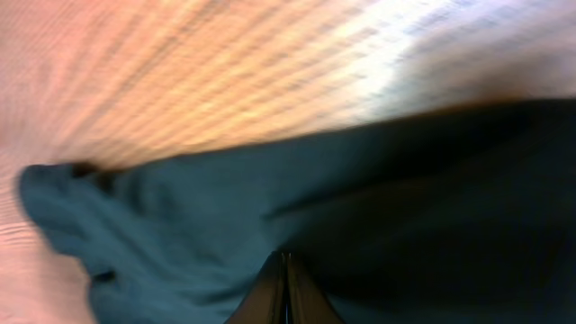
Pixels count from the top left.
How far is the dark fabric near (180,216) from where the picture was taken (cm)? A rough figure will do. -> approx. 17 centimetres
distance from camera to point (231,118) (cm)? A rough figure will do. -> approx. 16 centimetres
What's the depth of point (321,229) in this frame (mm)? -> approx. 130 millimetres
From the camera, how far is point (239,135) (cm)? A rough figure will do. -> approx. 16 centimetres
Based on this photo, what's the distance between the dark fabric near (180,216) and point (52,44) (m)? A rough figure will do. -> approx. 0.17 metres
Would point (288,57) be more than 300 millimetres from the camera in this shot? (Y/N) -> N
